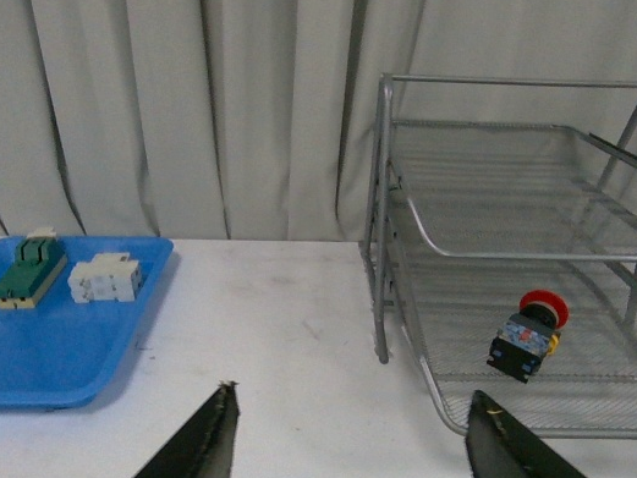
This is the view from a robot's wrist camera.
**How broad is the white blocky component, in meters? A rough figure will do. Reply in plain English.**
The estimated width of the white blocky component is 0.08 m.

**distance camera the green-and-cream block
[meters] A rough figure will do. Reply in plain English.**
From where the picture was taken, the green-and-cream block is about 0.61 m away.

